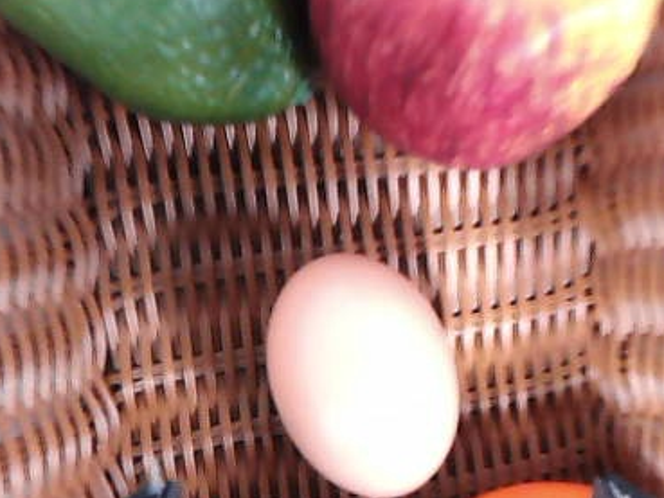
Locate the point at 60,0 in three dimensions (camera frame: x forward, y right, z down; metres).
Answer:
(0.163, -0.051, -0.046)

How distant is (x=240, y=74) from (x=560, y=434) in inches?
5.05

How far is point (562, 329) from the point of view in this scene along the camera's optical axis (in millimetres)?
218

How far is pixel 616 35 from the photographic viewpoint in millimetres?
152

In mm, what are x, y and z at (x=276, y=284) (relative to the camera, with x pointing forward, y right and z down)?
(216, -15, 10)

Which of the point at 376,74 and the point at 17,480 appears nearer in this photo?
the point at 376,74

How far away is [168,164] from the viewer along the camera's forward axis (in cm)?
21.6

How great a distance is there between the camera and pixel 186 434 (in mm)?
216

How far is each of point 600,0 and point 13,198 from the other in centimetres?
13.3

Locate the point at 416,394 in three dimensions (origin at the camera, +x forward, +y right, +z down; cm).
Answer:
(17.8, 1.9, 3.2)

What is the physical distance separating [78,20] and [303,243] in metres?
0.078

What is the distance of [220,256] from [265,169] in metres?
0.025

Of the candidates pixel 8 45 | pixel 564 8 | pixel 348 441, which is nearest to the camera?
pixel 564 8

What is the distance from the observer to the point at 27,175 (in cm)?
19.8

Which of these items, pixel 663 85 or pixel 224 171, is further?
pixel 224 171

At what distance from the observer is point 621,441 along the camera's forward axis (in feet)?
0.702

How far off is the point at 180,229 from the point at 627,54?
11.6 cm

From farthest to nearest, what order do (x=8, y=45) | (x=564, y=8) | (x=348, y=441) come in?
(x=8, y=45)
(x=348, y=441)
(x=564, y=8)

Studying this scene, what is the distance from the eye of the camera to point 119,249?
0.215 meters

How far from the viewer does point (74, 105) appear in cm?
21.3

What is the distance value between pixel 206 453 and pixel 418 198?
88mm

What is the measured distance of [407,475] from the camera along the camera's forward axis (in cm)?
18.1

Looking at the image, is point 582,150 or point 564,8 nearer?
point 564,8
